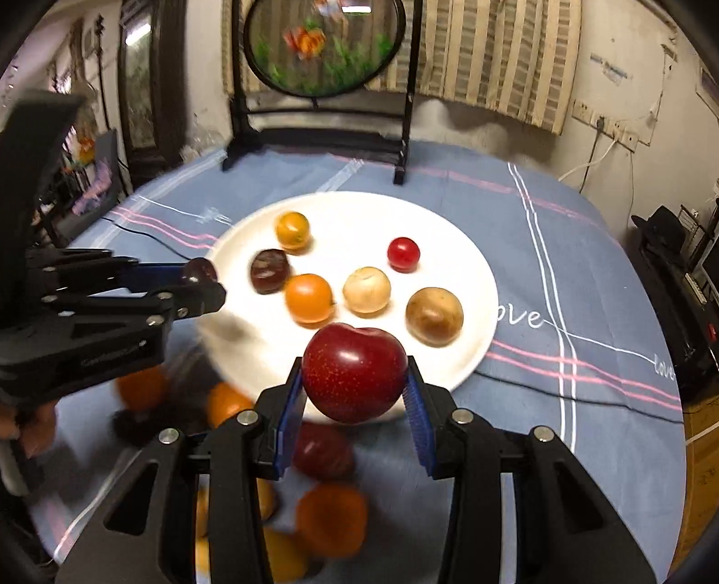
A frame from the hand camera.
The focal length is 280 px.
Operator: What's the depth to the surface at (223,105), in millimeters? Return JSON.
Robot: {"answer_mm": 1095}
Operator: How far off is the red plum at (354,372) from whoever took this picture, in millimeters? Return JSON.
Robot: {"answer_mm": 92}
Operator: Would you say the surface at (460,437) sits under 29 millimetres away from the camera? Return JSON.
Robot: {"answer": false}
